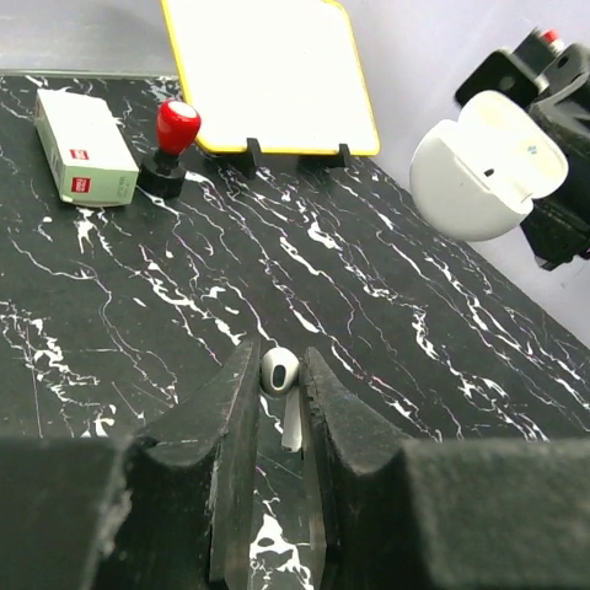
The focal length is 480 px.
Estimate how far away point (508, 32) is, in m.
0.582
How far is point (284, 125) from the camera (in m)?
0.533
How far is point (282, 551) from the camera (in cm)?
25.9
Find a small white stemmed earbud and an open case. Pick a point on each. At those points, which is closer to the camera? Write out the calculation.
Small white stemmed earbud: at (278, 371), depth ≈ 14.0 cm
Open case: at (487, 165), depth ≈ 17.3 cm
Depths: 14.0 < 17.3
Closer: small white stemmed earbud
